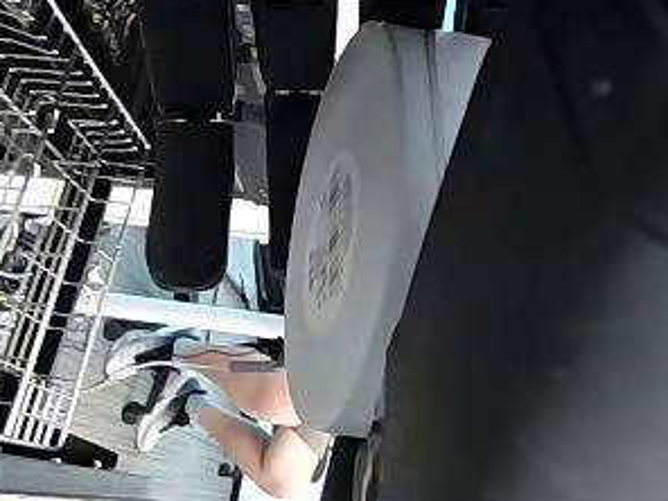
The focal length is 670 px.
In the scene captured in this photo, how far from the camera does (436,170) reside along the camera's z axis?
0.09 metres

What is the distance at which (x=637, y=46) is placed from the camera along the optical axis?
40 millimetres

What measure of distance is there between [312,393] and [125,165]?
2.246 ft

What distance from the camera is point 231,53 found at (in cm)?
13.1

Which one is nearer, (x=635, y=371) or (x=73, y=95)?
(x=635, y=371)

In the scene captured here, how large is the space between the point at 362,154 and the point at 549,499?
0.06 metres

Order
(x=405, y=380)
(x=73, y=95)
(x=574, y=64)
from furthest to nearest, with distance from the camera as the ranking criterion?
(x=73, y=95)
(x=405, y=380)
(x=574, y=64)

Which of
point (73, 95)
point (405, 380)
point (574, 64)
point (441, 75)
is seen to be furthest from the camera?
point (73, 95)

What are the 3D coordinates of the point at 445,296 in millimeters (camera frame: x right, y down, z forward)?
(9, 4, 57)

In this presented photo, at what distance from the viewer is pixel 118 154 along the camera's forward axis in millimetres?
734

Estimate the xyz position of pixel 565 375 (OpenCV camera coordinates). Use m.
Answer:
(0.017, 0.009, 0.049)

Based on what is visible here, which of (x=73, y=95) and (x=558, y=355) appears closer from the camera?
(x=558, y=355)

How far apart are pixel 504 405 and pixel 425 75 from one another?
53 millimetres

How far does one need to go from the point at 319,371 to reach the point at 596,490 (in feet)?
0.20

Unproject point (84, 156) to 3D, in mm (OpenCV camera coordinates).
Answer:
(-271, -103, 732)

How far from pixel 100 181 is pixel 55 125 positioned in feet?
0.27

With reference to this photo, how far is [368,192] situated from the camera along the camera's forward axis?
0.10 meters

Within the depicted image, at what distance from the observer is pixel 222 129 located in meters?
0.14

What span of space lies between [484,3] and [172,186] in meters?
0.08

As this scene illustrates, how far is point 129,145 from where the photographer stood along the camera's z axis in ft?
2.37

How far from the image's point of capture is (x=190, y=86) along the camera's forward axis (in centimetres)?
13.4

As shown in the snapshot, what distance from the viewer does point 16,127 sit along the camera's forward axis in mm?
668

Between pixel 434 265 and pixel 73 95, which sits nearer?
pixel 434 265
